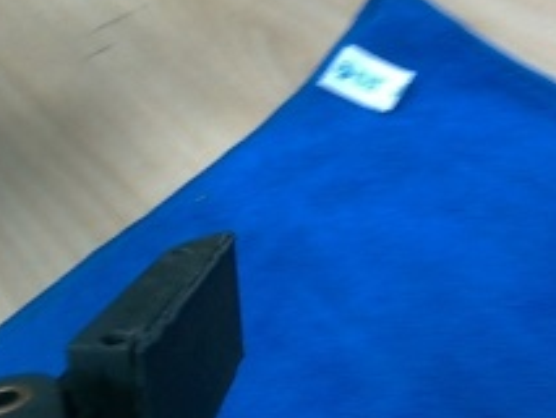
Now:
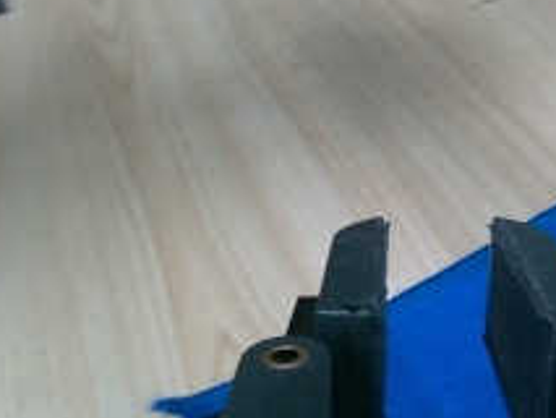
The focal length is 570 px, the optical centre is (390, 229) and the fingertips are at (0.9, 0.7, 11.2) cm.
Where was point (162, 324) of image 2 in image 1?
out of view
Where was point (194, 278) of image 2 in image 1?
out of view
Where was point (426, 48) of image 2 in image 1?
[30, 111]
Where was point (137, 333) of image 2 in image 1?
out of view
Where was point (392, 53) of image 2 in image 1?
out of view
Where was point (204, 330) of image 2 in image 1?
out of view
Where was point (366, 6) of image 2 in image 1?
out of view
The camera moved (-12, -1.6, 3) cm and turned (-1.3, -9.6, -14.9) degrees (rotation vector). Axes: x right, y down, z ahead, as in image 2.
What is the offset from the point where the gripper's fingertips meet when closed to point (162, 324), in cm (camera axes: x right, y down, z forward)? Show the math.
Same point in image 1: out of view, so can't triangulate
Depth ≈ 18.1 cm
Right of the camera = (x − centre x) × depth / focal length = (162 − 390) × 18.1 / 570 = -7.2 cm
Down from the camera = (y − centre y) × depth / focal length = (324 − 229) × 18.1 / 570 = 3.0 cm
From the fingertips = (right, down, depth) − fingertips = (-7.2, 3.0, 18.1) − (0.9, 0.7, 11.2) = (-8.1, 2.3, 6.9) cm
Between the fingers? no
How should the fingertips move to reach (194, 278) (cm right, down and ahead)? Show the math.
Same point in image 1: out of view, so can't triangulate
Depth ≈ 19.1 cm
Right of the camera = (x − centre x) × depth / focal length = (194 − 390) × 19.1 / 570 = -6.6 cm
Down from the camera = (y − centre y) × depth / focal length = (278 − 229) × 19.1 / 570 = 1.6 cm
From the fingertips = (right, down, depth) − fingertips = (-6.6, 1.6, 19.1) − (0.9, 0.7, 11.2) = (-7.5, 0.9, 7.9) cm
Between the fingers? no
